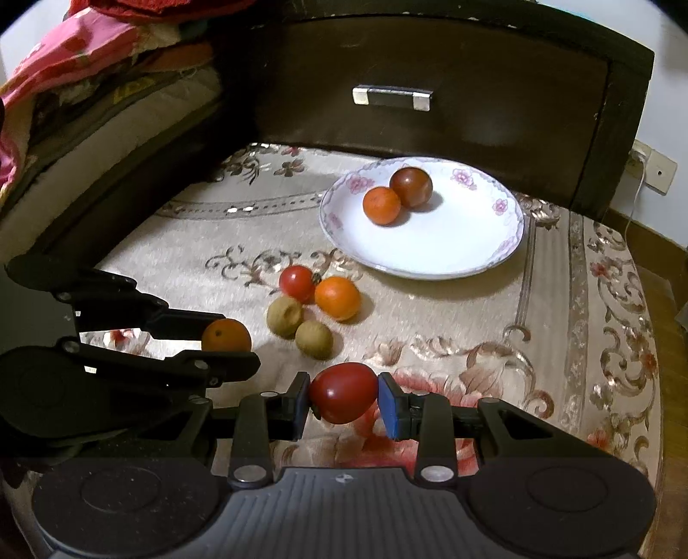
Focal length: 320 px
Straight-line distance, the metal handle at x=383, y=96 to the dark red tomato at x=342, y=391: 0.312 m.
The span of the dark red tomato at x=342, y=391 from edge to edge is 0.029 m.
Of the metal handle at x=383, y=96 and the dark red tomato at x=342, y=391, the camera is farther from the metal handle.
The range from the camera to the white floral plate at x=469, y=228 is 0.275 m.
